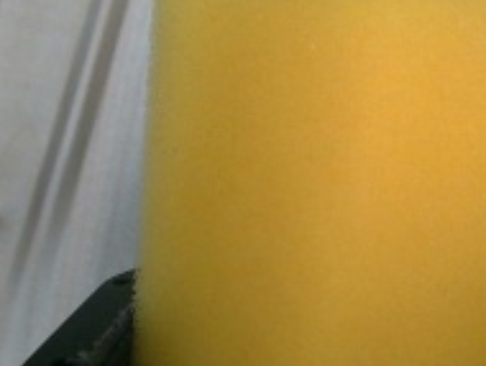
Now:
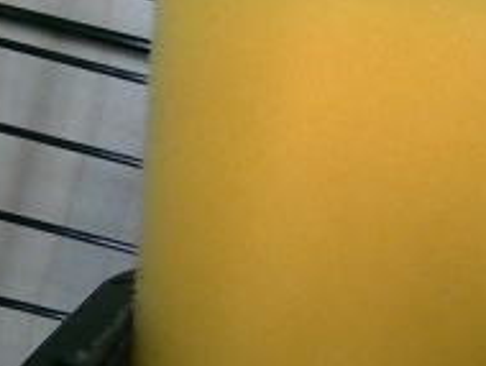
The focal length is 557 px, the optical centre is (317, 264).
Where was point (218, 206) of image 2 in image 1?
moved
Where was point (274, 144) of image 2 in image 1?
moved
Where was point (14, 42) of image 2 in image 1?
out of view
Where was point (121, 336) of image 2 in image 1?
on the gripper
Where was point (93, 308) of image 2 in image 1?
on the gripper
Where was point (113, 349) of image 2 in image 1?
on the gripper
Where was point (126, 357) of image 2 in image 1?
on the gripper
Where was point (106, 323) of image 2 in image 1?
on the gripper
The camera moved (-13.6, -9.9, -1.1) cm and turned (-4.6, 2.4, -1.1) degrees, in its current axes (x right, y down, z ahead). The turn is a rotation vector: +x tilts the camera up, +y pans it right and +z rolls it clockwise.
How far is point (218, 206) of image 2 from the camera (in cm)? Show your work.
Same point in image 1: it moved, so can't triangulate
Estimated depth ~ 6.9 cm
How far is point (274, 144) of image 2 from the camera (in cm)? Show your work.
Same point in image 1: it moved, so can't triangulate
Estimated depth ~ 6.8 cm
